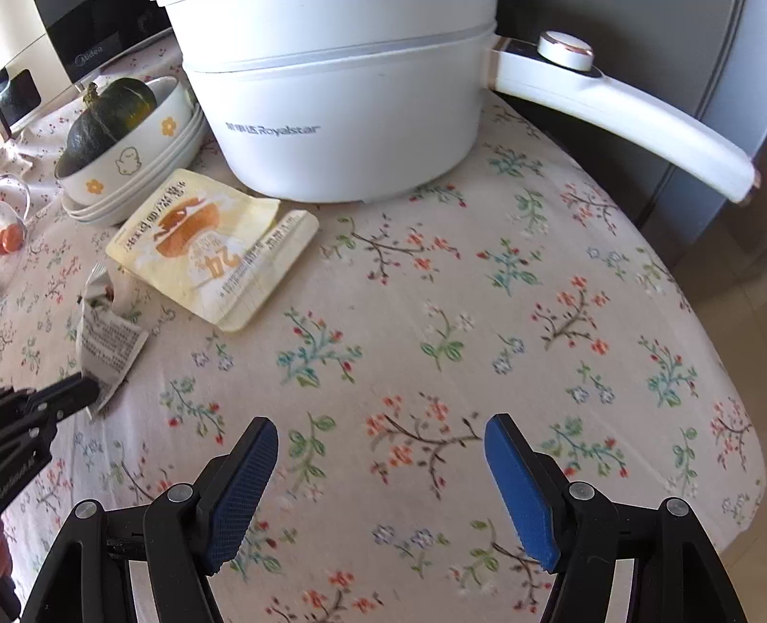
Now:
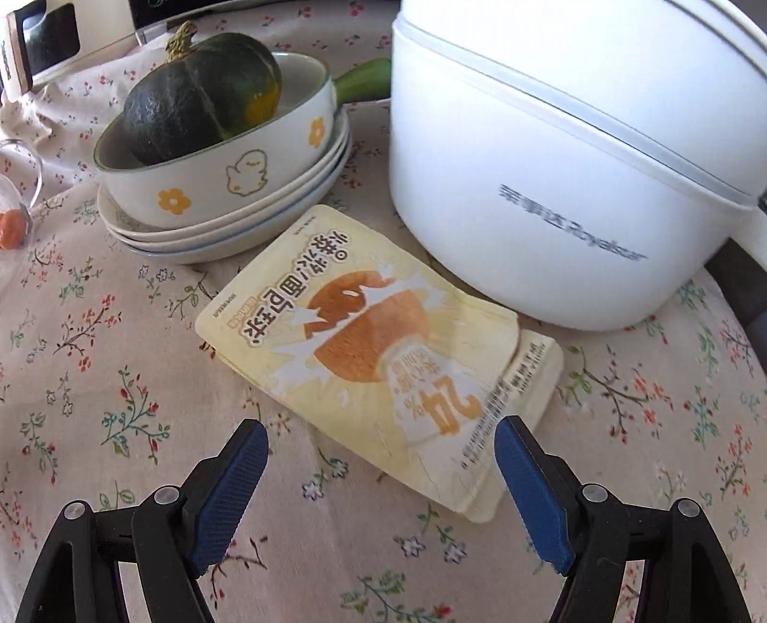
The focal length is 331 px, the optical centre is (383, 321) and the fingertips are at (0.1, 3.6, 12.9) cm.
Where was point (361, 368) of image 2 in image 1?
[176, 250]
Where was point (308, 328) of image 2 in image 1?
[156, 236]
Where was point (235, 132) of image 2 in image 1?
[119, 140]
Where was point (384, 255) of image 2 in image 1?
[203, 187]
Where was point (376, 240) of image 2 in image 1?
[201, 180]
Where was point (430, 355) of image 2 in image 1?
[216, 236]
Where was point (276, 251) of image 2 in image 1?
[148, 201]
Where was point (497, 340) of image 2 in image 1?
[262, 219]
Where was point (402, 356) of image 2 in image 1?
[199, 239]
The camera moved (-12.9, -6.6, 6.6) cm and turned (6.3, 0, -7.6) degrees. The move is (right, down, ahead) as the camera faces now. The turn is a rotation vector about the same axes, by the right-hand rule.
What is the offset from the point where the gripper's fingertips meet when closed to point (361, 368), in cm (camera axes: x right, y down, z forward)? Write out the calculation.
Same point in image 1: (176, 250)
Lens distortion: too large to triangulate
Depth ≈ 13.4 cm
Right of the camera = (x - centre x) · depth / focal length = (361 - 383) · 13.4 / 331 = -0.9 cm
Down from the camera = (y - centre y) · depth / focal length = (368 - 321) · 13.4 / 331 = 1.9 cm
From the fingertips = (right, down, depth) - fingertips = (-0.9, 1.9, 13.4) - (0.1, 3.6, 12.9) = (-1.0, -1.7, 0.5) cm
Would closing now pinch that exact spot? maybe
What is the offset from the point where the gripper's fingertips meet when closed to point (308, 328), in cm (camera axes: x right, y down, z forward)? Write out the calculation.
Same point in image 1: (156, 236)
Lens distortion: too large to triangulate
Depth ≈ 13.9 cm
Right of the camera = (x - centre x) · depth / focal length = (308 - 383) · 13.9 / 331 = -3.1 cm
Down from the camera = (y - centre y) · depth / focal length = (328 - 321) · 13.9 / 331 = 0.3 cm
From the fingertips = (right, down, depth) - fingertips = (-3.1, 0.3, 13.9) - (0.1, 3.6, 12.9) = (-3.2, -3.3, 1.0) cm
Would closing now pinch that exact spot? no
